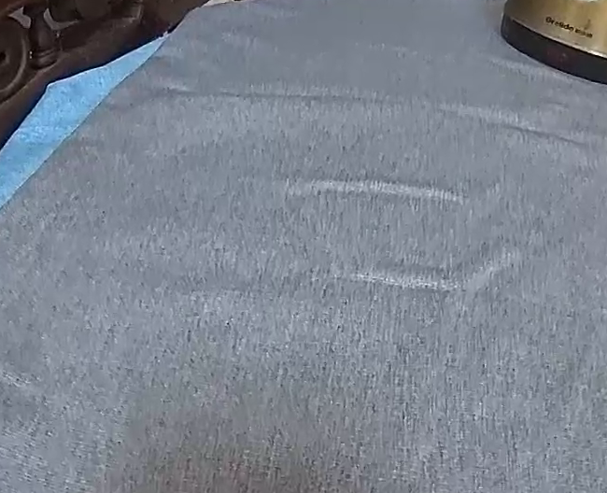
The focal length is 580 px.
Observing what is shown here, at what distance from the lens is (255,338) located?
0.754 feet

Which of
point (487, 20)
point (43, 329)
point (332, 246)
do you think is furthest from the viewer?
point (487, 20)

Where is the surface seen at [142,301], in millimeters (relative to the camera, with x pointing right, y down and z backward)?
(-71, 21, -245)

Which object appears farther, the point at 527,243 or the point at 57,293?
the point at 527,243

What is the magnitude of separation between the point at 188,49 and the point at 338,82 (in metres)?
0.14

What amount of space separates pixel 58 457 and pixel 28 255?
11.1 cm

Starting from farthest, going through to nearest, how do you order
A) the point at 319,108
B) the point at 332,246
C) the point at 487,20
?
the point at 487,20 > the point at 319,108 > the point at 332,246

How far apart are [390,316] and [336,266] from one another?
3.7cm

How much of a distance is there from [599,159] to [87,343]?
0.34m

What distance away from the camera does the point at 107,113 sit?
36.4 cm

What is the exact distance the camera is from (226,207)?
29.5 centimetres

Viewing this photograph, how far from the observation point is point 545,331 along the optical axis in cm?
23.6

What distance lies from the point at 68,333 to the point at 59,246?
5.6cm

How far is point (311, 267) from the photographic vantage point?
26.2 cm

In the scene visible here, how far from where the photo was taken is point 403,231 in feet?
0.93

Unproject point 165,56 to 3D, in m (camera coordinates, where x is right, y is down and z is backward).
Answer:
(-0.116, -0.162, -0.452)

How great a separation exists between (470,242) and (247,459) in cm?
15.7

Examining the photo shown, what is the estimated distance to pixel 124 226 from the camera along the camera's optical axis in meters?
0.28

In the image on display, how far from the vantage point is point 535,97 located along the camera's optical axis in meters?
0.42

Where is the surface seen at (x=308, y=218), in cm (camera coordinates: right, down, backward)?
(0.2, -1.4, -28.9)

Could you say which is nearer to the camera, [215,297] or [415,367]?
[415,367]

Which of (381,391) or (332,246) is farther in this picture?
(332,246)

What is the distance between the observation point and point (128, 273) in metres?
0.26
